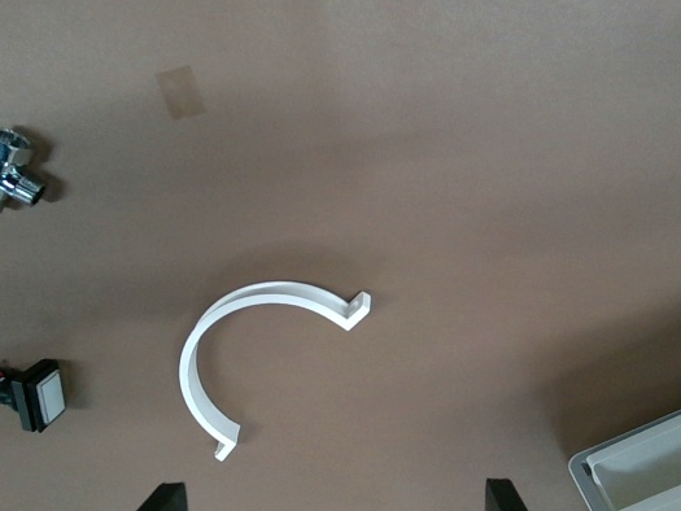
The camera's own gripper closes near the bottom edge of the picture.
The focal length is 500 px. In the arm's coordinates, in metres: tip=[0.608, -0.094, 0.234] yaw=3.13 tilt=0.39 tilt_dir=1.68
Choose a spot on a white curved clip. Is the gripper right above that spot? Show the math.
White curved clip: pixel (190, 368)
Where the gripper would land: (340, 237)
Offset right in the image ≈ -0.126 m
Offset up in the image ≈ -0.100 m
Image right, in the arm's axes = (cos(yaw), sin(yaw)) = (cos(3.13), sin(3.13)) = (-1.000, 0.012)
Image up, in the arm's axes = (-sin(yaw), cos(yaw)) = (-0.012, -1.000)
Move = offset right × image right + offset up × image up = -0.126 × (-1.000, 0.012) + (-0.100) × (-0.012, -1.000) = (0.127, 0.098) m
Target = tip + move = (0.608, -0.094) + (0.127, 0.098) = (0.735, 0.004) m
Length of the move = √(0.127² + 0.098²) = 0.160 m
Lined up (within 0.02 m)? 0.160 ≥ 0.02, so no
